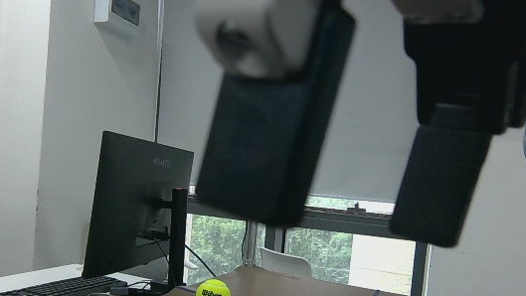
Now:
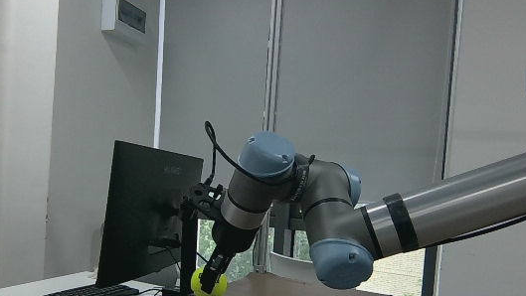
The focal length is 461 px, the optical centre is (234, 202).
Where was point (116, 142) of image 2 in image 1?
[105, 133]
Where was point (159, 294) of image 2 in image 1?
[148, 287]
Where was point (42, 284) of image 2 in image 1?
[29, 276]
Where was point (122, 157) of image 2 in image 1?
[110, 148]
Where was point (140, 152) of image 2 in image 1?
[129, 143]
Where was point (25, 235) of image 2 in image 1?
[14, 228]
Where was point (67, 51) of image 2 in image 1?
[59, 42]
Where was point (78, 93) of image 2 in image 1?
[70, 85]
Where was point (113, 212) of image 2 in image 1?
[101, 202]
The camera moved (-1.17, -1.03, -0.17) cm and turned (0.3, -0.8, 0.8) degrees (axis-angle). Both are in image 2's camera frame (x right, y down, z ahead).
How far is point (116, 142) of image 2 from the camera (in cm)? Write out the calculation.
Match in image 1: (105, 133)
Lens distortion: small
With the camera's turn undone = (105, 133) rotated by (-0.3, 0.8, -0.8) degrees = (111, 137)
Shift in x = 111 - 116 = -5 px, too small to triangulate
Depth: about 95.8 cm
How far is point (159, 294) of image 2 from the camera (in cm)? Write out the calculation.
Match in image 1: (148, 287)
Lens distortion: small
With the camera's turn undone = (148, 287) rotated by (-0.3, 0.8, -0.8) degrees = (156, 290)
Shift in y = 290 - 294 = -4 px, too small to triangulate
Depth: about 143.4 cm
